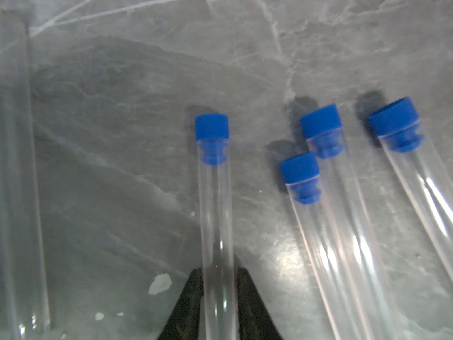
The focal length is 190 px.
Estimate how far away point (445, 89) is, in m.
0.080
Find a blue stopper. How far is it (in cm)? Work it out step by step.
Position in the image: (300, 170)
Edge pixels: (296, 156), (311, 203)
Apparent span = √((311 - 296)² + (203 - 156)²) = 49 px
True span ≈ 2.1 cm
Depth = focal length × true span / apparent span = 190 × 2.1 / 49 = 8.1 cm
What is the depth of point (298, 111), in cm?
8.3
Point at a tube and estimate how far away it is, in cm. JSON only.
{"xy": [410, 150], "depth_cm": 8.0}
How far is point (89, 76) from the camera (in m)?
0.086
